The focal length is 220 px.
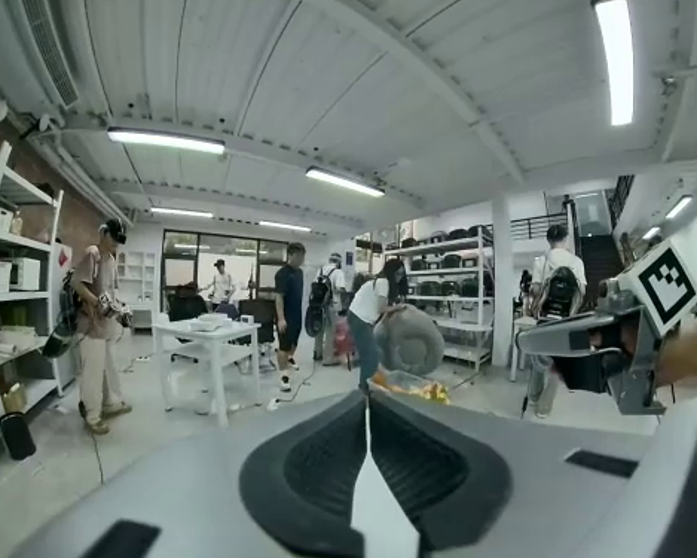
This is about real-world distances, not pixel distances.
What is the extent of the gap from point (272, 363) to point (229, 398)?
111.3 cm

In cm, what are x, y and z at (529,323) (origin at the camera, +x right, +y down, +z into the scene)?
(216.0, 52.8, 218.2)

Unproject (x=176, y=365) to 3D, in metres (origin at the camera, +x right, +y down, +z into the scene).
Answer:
(-2.517, 1.230, 2.710)

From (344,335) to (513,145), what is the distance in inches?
133.38

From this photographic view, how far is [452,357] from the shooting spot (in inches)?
126.68

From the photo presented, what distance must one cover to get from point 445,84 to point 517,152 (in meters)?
1.705

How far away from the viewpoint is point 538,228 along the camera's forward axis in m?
6.304

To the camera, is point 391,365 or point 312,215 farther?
point 312,215

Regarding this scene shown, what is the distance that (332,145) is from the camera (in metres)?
2.566

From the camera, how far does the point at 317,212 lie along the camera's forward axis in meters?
4.962

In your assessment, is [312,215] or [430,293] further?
[312,215]

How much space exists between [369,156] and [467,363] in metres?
3.271

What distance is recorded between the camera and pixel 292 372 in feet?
9.290

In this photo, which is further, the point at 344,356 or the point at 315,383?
the point at 344,356

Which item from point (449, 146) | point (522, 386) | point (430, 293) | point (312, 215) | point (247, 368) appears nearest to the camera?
point (522, 386)

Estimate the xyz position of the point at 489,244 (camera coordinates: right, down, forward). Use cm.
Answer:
(215.9, -53.9, 305.8)

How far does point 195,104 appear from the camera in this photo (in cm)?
169.7

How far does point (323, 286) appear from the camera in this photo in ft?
9.999

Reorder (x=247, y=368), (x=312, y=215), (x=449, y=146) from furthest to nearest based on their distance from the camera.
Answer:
(x=312, y=215) > (x=247, y=368) > (x=449, y=146)

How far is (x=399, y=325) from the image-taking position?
2276 mm

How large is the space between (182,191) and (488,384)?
570.6 cm

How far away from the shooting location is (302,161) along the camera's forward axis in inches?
108.57

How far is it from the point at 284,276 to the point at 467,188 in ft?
10.569
